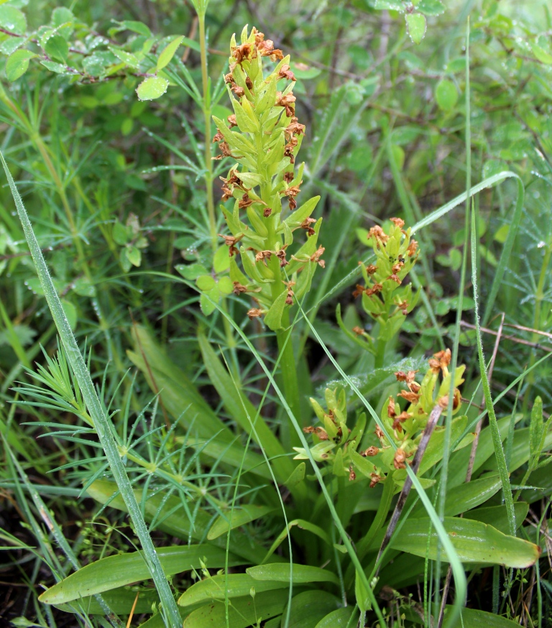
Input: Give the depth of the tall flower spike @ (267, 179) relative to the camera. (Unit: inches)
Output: It's roughly 11.7 inches from the lens.
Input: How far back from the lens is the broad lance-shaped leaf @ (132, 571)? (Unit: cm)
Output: 32.3 centimeters or so.
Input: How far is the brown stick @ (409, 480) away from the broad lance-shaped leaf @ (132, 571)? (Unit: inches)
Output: I get 5.0 inches.
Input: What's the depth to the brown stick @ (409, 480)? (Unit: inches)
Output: The depth is 11.1 inches.
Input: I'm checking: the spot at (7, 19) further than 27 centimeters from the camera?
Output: Yep.
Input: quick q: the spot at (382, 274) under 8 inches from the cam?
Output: Nope.
